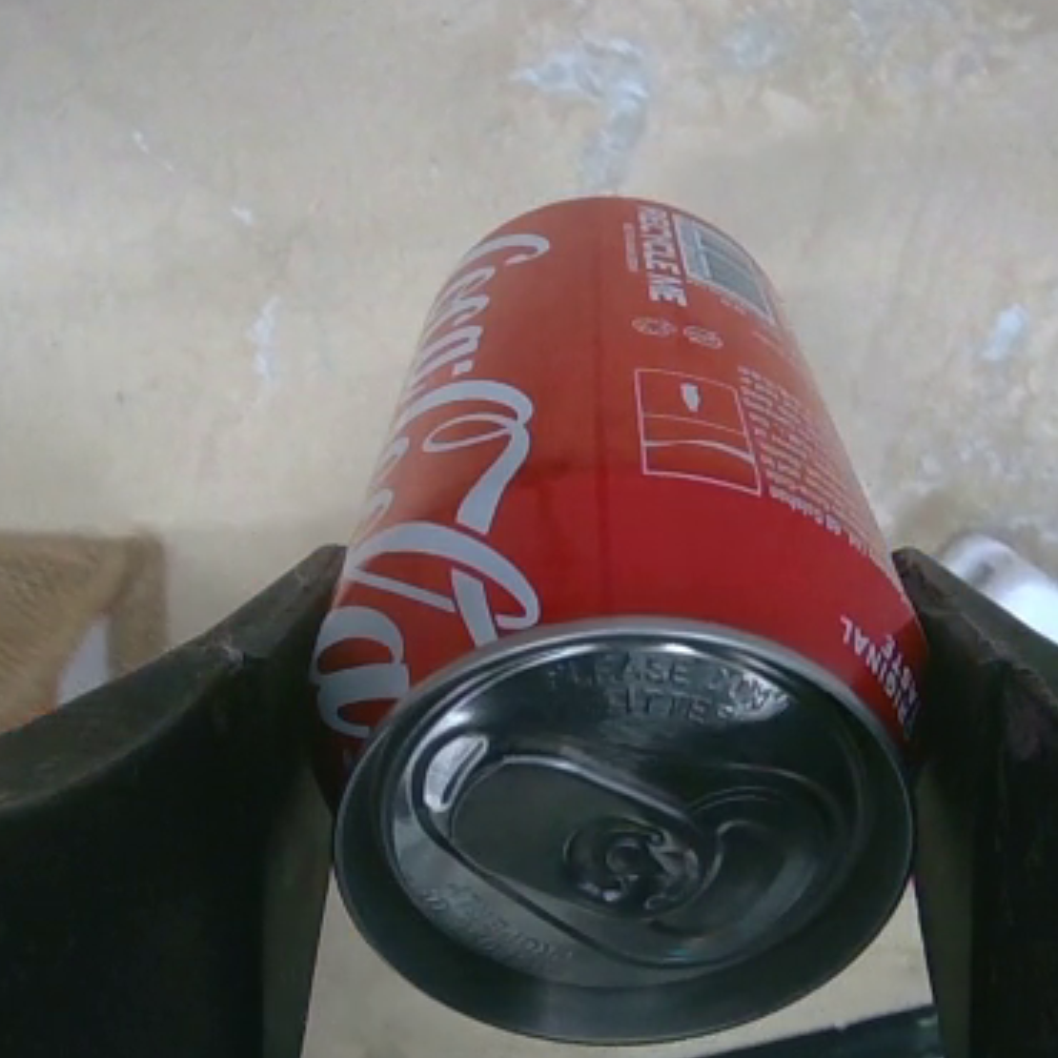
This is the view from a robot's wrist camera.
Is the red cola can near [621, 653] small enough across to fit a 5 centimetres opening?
No
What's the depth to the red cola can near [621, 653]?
Approximately 9.8 centimetres
